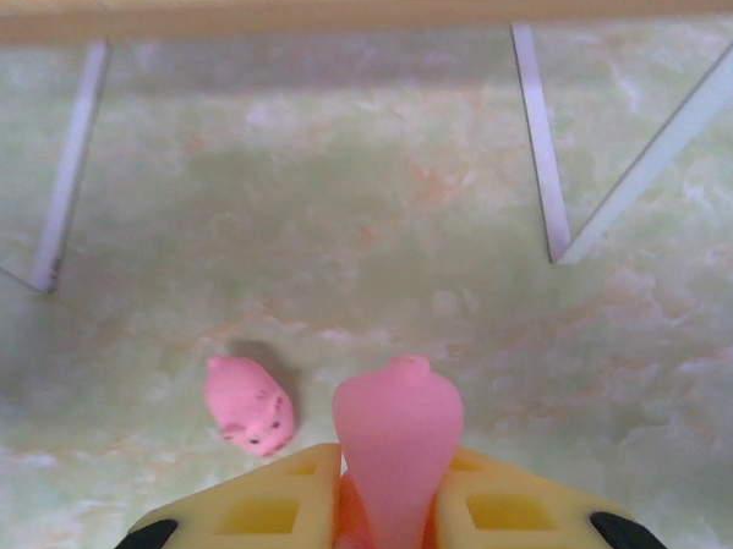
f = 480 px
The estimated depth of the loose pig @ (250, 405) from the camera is 207 mm.
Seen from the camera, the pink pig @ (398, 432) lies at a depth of 73 mm.
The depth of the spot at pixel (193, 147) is 291 mm.
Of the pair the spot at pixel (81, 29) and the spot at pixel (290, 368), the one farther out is the spot at pixel (290, 368).
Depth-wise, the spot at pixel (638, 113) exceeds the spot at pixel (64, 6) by 180 mm.
